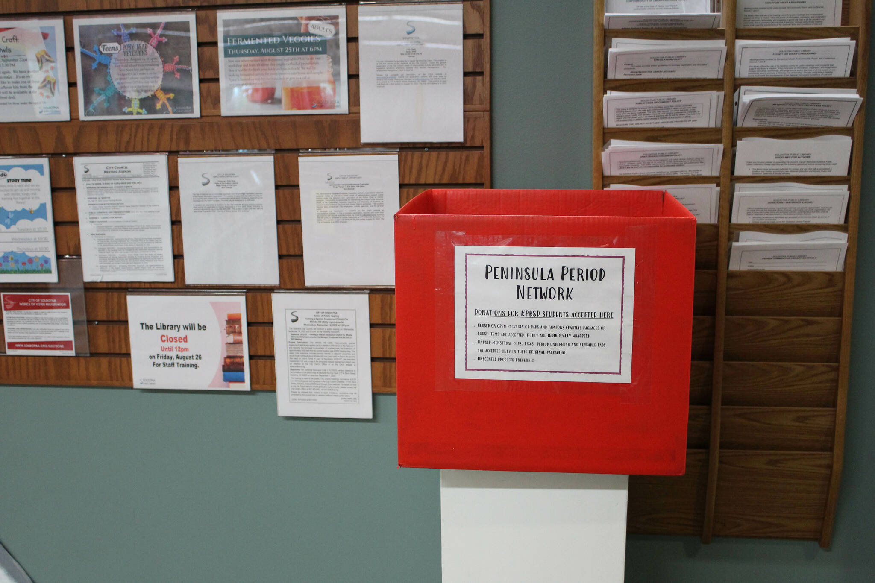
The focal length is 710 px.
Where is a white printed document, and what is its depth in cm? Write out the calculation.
Position in the image: (552, 301)
Opposite edges: (456, 311), (631, 314)
Size in pixels = √((631 − 456)² + (314 − 311)²) = 175 px
Physical size ≈ 27.0 cm
Distance = focal length × physical size ÷ size in pixels = 710 × 27.0 ÷ 175 = 109.5 cm
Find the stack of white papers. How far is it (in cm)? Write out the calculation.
Position in the image: (795, 106)
Opposite edges: (735, 106), (859, 107)
Size in pixels = √((859 − 735)² + (107 − 106)²) = 124 px
Physical size ≈ 28.4 cm
Distance = focal length × physical size ÷ size in pixels = 710 × 28.4 ÷ 124 = 162.6 cm
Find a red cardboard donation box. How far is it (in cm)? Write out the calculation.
Position in the image: (544, 331)
Opposite edges: (397, 315), (688, 344)
Size in pixels = √((688 − 397)² + (344 − 315)²) = 292 px
Physical size ≈ 45.5 cm
Distance = focal length × physical size ÷ size in pixels = 710 × 45.5 ÷ 292 = 110.6 cm
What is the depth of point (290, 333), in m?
1.871
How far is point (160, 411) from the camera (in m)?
1.962
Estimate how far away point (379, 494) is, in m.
1.921
